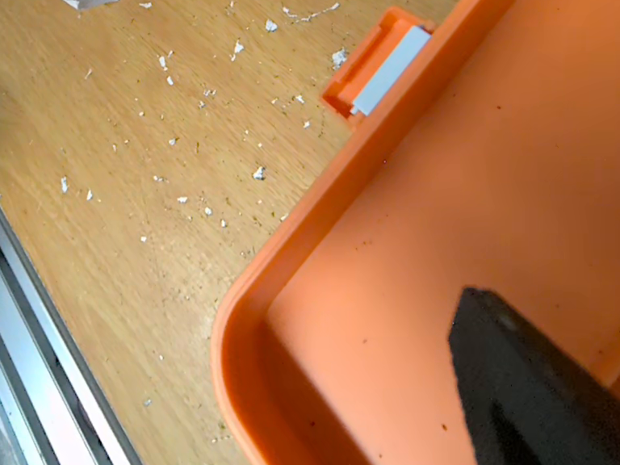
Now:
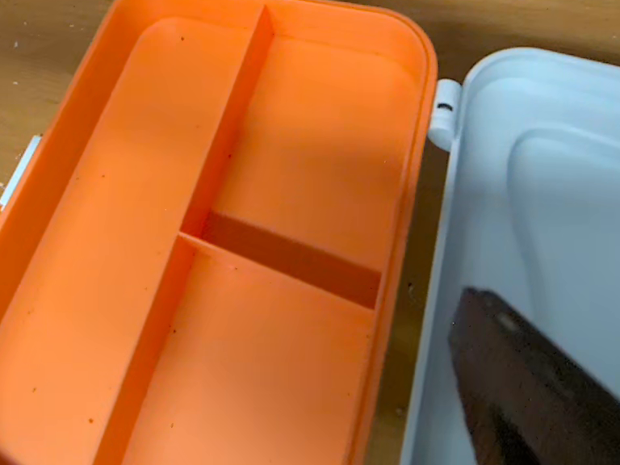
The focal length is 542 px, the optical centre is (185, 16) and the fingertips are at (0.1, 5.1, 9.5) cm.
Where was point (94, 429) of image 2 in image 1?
[449, 441]
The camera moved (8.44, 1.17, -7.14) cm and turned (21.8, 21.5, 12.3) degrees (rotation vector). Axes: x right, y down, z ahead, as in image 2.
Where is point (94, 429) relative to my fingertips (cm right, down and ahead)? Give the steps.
Same point in image 1: (449, 441)
Lens distortion: small
Without the rotation = (449, 441) rotated by (-21.8, -21.5, -12.3) degrees = (416, 722)
Shift in x = 416 - 94 = 322 px
Pixels from centre = 416 - 185 = 231 px
Depth = (focal length * move right - pixels from centre * move ahead) / shift = (542 * 8.44 - 231 * (-7.14)) / 322 = (4574.48 - (-1649.34)) / 322 = 6223.82 / 322 = 19.3 cm
Right of the camera ≈ -3.3 cm
Down from the camera ≈ 13.7 cm
Offset = (right, down, depth) - fingertips = (-3.3, 13.7, 19.3) - (0.1, 5.1, 9.5) = (-3.4, 8.6, 9.8) cm
Would closing now pinch that exact spot? no
